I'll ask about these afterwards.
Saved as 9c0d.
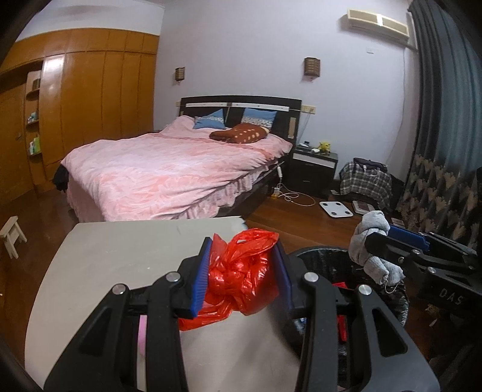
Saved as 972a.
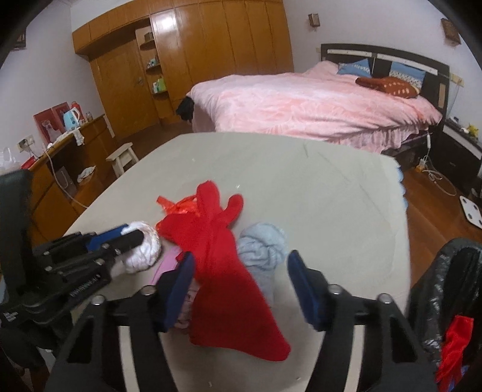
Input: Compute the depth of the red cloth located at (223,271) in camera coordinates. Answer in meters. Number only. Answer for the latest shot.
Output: 0.125
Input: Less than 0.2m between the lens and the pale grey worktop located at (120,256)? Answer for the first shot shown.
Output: Nope.
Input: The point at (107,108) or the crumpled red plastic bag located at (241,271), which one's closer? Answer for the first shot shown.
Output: crumpled red plastic bag located at (241,271)
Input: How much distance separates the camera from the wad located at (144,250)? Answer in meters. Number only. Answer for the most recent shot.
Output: 0.171
